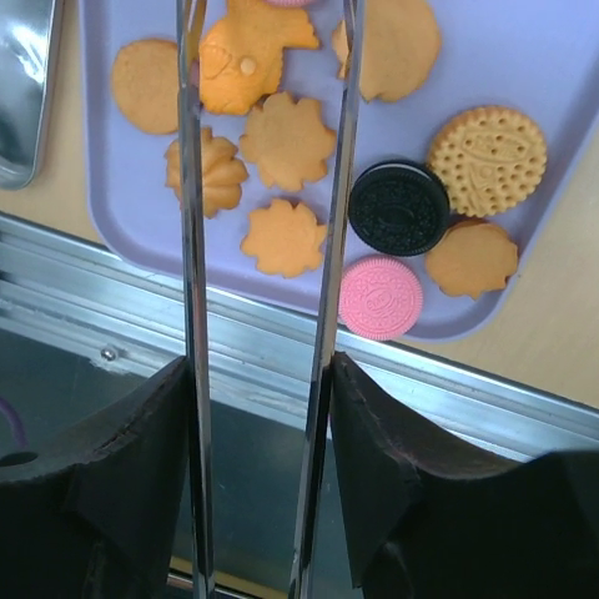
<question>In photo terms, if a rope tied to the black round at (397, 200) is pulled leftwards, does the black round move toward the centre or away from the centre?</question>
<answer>toward the centre</answer>
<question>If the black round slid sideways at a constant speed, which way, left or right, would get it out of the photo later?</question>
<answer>left</answer>
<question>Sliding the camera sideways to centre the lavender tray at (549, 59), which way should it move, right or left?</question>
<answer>right</answer>
